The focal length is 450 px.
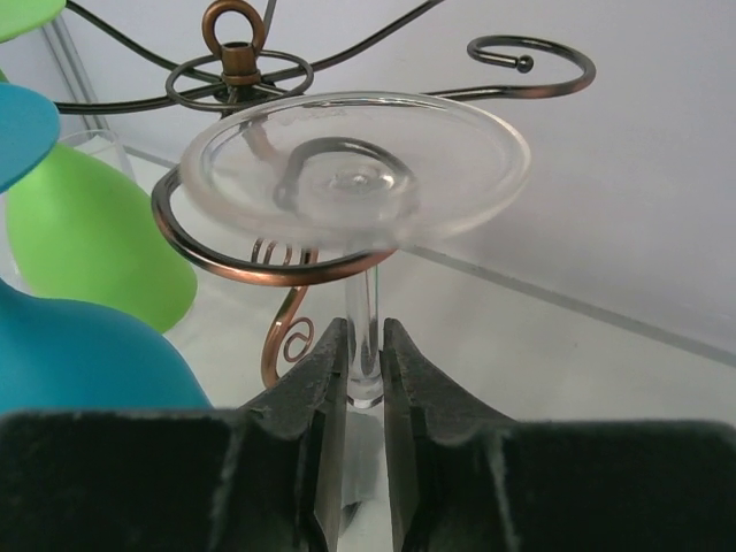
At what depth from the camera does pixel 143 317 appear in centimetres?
25.3

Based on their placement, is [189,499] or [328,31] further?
[328,31]

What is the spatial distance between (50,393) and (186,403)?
51 mm

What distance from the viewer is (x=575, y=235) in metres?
0.500

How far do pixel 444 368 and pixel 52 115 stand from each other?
0.406 metres

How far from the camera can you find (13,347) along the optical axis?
0.138 metres

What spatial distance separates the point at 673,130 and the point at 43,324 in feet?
1.540

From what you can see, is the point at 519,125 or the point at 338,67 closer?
the point at 519,125

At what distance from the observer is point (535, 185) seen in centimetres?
48.9

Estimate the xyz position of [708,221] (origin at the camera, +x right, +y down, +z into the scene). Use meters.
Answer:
(0.319, -0.051, 0.420)

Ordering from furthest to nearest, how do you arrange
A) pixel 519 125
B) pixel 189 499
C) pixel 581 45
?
pixel 519 125
pixel 581 45
pixel 189 499

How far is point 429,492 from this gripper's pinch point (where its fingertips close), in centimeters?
9.7

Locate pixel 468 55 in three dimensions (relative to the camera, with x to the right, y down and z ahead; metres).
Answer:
(0.096, -0.218, 0.441)

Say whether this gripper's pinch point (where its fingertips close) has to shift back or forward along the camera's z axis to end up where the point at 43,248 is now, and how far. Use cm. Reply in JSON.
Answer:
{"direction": "forward", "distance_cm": 6.7}

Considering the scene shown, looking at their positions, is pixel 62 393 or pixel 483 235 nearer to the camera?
pixel 62 393

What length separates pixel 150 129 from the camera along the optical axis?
0.782 metres

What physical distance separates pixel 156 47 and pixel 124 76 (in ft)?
0.388

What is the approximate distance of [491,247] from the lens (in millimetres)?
569

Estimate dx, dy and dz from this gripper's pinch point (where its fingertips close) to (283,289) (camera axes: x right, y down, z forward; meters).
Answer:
(-0.106, 0.000, 0.399)

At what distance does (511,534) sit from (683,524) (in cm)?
1.2

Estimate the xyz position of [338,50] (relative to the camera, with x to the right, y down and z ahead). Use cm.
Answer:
(-3.8, -25.7, 50.8)

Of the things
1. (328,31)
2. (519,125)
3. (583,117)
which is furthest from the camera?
(328,31)

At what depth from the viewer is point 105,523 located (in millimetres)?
30

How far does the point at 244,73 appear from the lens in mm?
171

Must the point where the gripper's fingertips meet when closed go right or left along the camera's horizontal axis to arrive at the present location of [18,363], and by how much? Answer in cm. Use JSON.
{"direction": "left", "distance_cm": 10.8}

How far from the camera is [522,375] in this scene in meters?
0.454

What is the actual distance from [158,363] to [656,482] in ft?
0.573
